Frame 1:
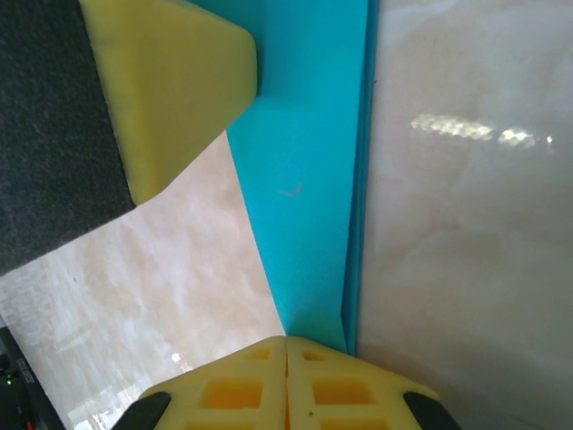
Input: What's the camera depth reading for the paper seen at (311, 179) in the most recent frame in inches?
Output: 3.0
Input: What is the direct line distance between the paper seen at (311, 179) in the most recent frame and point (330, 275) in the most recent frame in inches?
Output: 0.8
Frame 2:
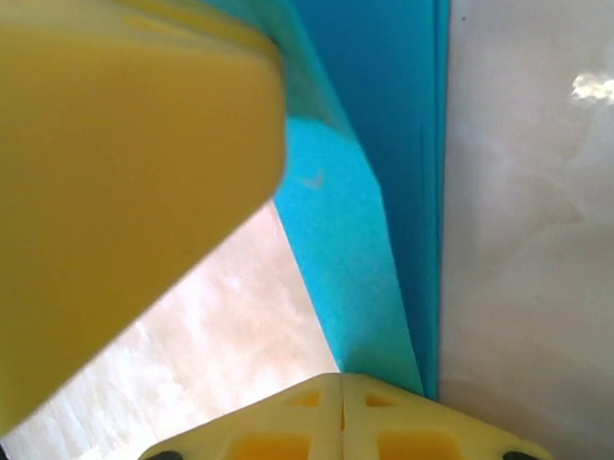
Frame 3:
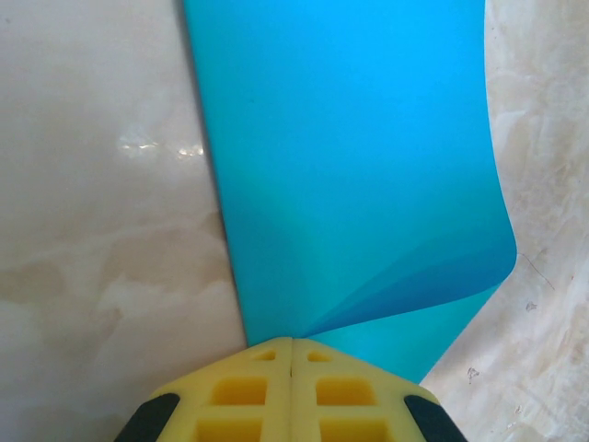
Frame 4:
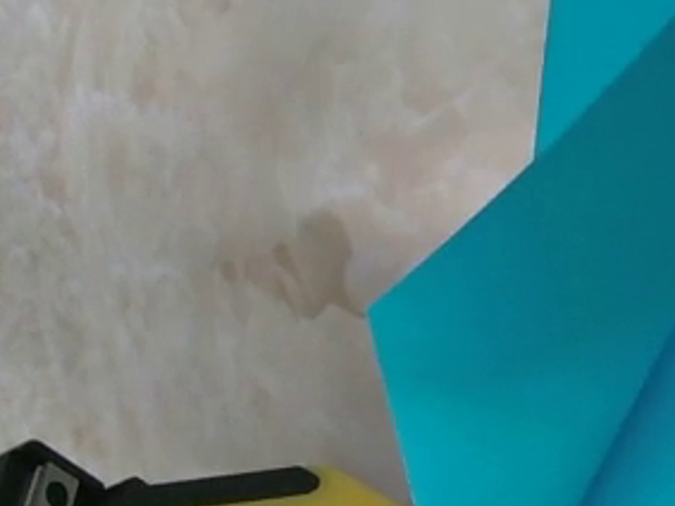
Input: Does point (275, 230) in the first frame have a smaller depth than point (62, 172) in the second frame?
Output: No.
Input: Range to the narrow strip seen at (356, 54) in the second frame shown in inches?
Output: 2.7
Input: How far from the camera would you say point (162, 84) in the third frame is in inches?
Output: 2.5
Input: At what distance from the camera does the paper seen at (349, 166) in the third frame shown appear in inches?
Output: 3.6
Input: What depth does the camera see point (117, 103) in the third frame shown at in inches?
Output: 2.4
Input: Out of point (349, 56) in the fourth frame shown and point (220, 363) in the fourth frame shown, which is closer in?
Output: point (349, 56) in the fourth frame shown
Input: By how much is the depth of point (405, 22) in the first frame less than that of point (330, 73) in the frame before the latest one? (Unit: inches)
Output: 0.9
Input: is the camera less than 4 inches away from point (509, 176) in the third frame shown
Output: No.
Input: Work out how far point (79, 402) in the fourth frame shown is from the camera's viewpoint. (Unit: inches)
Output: 16.9
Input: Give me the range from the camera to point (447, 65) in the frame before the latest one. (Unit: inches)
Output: 4.1
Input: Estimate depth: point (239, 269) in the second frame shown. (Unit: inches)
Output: 4.4
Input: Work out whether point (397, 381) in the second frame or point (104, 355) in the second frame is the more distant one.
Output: point (104, 355) in the second frame
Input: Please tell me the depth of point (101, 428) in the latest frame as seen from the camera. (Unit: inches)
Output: 16.1
